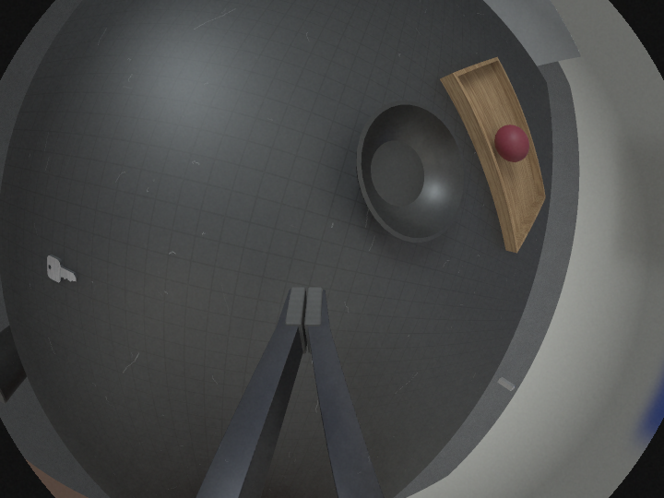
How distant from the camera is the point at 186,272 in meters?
0.13

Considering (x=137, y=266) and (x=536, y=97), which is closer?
(x=137, y=266)

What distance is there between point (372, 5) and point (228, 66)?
0.15 metres

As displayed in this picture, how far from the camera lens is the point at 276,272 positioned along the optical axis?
14.9cm

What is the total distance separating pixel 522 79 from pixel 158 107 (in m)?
0.49

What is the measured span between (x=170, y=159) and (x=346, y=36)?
0.16 m

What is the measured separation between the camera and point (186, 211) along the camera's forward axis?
0.400 feet

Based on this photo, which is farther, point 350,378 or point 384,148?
point 350,378

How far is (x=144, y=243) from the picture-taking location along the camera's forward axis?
0.375 feet

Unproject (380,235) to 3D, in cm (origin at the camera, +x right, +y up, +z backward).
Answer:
(3.6, 1.0, -17.1)

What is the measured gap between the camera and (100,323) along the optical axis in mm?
106

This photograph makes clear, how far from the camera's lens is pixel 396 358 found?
0.20 metres

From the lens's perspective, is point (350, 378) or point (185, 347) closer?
point (185, 347)

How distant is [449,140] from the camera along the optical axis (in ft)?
0.49

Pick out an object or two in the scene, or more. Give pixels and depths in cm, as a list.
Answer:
- key (72, 273): 9.0 cm
- tray (492, 115): 19.4 cm
- ball (512, 143): 16.9 cm

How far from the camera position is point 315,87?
0.13m

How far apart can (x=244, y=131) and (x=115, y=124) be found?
97 millimetres

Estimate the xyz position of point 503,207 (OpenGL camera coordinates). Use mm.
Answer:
(193, 47, -209)
